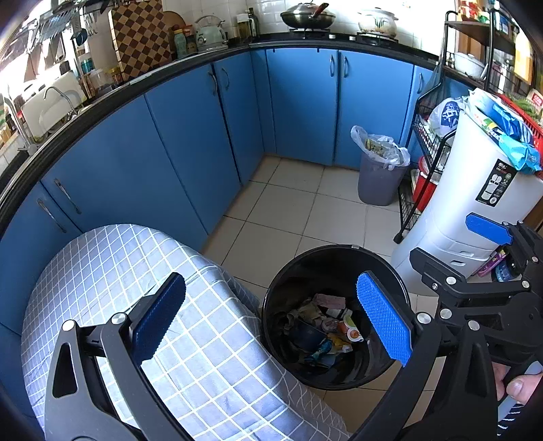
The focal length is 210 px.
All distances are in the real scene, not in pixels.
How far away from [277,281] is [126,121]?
539 mm

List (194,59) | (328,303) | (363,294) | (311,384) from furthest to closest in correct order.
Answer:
(194,59) > (328,303) > (311,384) > (363,294)

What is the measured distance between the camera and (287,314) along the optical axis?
432 mm

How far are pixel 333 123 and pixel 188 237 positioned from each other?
912 millimetres

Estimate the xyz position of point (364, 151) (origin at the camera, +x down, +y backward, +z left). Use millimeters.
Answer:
(-306, -858, -427)

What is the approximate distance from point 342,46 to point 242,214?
982 mm

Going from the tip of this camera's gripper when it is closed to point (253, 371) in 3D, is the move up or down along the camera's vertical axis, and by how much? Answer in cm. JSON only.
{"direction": "down", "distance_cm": 10.9}

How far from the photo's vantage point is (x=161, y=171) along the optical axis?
1.952 feet

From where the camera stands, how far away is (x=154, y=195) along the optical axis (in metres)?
0.592

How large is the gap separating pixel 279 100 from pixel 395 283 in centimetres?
106.4

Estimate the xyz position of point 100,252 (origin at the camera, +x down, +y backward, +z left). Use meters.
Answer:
(0.056, -0.261, 0.284)

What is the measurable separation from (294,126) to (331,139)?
22.4 cm

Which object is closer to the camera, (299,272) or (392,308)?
(392,308)

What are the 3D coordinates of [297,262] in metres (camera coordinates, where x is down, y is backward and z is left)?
(0.064, -0.305, -0.038)

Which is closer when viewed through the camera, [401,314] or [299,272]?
[401,314]

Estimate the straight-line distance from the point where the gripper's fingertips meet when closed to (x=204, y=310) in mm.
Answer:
119

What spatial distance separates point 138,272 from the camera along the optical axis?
0.773ft

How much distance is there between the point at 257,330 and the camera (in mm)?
198

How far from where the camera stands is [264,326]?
24.3 cm

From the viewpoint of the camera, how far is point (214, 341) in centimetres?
18.0

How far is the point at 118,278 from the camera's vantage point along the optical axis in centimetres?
23.0

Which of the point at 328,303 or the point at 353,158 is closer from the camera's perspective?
the point at 328,303

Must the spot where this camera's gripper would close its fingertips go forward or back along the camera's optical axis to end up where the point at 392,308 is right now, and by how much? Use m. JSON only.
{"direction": "back", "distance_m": 0.060}

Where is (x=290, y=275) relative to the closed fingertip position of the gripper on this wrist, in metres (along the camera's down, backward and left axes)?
(0.055, -0.191, -0.030)

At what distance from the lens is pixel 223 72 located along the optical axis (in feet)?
2.298

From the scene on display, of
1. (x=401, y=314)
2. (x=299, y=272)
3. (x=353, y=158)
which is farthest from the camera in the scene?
(x=353, y=158)

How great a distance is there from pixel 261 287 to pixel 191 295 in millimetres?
639
